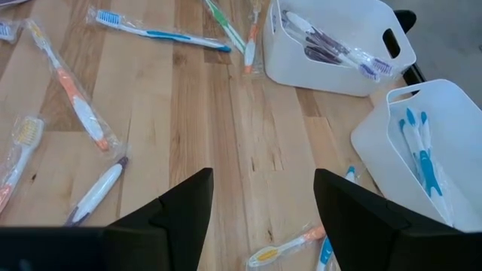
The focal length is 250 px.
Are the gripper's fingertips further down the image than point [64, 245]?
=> No.
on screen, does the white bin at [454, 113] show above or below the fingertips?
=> Above.
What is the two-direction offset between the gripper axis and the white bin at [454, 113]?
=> Right: 273 mm; down: 28 mm.
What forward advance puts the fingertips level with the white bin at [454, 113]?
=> 217 mm.
